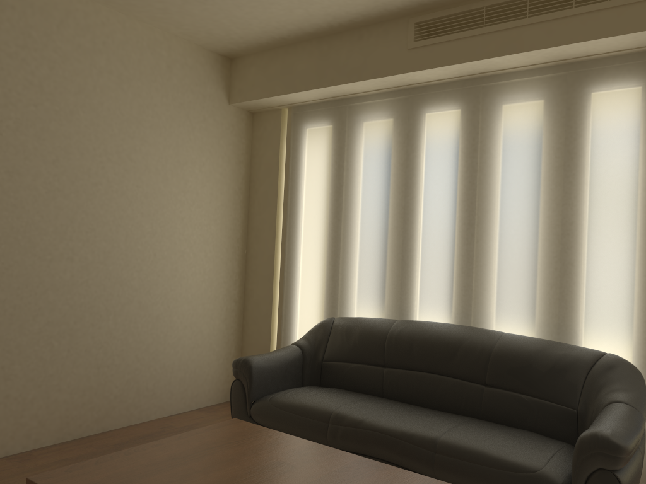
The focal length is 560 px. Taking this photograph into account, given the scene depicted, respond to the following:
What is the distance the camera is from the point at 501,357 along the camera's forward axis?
322cm

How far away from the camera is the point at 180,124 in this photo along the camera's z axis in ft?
14.6

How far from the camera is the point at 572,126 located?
135 inches

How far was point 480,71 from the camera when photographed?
3713 mm

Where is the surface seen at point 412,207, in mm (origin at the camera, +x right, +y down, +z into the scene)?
(652, -254, 4057)

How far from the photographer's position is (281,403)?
339cm

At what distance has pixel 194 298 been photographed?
4615 millimetres

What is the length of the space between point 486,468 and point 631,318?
51.7 inches

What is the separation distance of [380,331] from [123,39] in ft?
9.07

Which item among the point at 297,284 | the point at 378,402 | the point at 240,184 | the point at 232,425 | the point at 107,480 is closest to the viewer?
the point at 107,480

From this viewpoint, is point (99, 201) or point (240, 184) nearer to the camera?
point (99, 201)

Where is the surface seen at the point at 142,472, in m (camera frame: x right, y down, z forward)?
(-0.68, 0.87, 2.12)

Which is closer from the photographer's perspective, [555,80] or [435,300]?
[555,80]

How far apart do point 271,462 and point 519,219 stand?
7.32 ft

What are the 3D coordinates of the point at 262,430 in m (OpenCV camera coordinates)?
(-0.29, 0.91, 2.69)

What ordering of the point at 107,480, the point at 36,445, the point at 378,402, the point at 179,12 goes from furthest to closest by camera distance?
1. the point at 179,12
2. the point at 36,445
3. the point at 378,402
4. the point at 107,480

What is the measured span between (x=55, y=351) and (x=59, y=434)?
56 centimetres

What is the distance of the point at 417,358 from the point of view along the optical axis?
352 centimetres

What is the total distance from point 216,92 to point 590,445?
379 centimetres

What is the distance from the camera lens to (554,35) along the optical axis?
324cm

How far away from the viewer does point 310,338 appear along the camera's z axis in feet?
13.4

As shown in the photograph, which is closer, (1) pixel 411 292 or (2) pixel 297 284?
(1) pixel 411 292

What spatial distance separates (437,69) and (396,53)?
13.3 inches
